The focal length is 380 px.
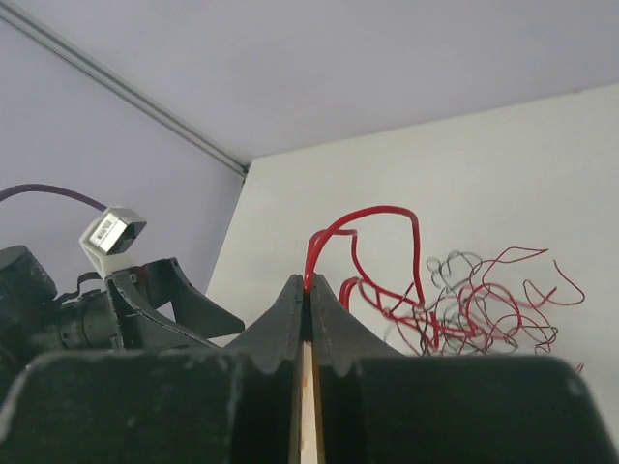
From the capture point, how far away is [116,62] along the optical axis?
730 millimetres

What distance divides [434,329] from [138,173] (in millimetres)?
685

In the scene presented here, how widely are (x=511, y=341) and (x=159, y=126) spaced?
2.644 feet

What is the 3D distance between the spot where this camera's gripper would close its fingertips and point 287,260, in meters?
0.589

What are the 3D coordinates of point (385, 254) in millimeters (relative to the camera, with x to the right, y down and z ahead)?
(118, 28, 596)

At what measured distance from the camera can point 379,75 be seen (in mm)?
582

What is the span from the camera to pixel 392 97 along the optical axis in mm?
618

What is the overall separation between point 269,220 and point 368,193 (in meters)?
0.252

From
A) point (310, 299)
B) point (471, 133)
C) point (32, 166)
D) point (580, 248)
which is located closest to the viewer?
point (310, 299)

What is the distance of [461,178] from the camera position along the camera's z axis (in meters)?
0.561

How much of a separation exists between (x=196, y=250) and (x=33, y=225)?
343mm

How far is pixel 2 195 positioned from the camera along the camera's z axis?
646 millimetres

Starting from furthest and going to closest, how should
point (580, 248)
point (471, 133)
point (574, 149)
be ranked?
point (471, 133) → point (574, 149) → point (580, 248)

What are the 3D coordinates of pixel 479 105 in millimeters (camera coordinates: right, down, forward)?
(261, -204, 580)

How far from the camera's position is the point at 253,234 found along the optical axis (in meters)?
0.842

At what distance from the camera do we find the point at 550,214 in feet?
1.516

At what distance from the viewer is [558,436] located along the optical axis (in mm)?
29

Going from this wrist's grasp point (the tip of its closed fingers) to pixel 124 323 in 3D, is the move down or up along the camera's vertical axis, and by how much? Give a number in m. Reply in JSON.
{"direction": "down", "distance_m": 0.057}

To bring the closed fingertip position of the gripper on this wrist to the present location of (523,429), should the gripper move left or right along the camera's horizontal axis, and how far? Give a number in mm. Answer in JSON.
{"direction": "right", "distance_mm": 18}

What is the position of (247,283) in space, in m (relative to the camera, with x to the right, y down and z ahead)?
(-0.133, 0.097, 0.789)

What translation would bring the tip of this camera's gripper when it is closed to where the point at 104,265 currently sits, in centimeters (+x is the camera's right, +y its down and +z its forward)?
(-18.3, 0.8, 18.7)

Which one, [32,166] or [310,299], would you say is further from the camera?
[32,166]

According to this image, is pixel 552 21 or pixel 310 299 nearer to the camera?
pixel 310 299

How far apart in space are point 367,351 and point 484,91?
1.914ft

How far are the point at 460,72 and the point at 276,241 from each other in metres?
0.450

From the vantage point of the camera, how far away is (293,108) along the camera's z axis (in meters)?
0.720
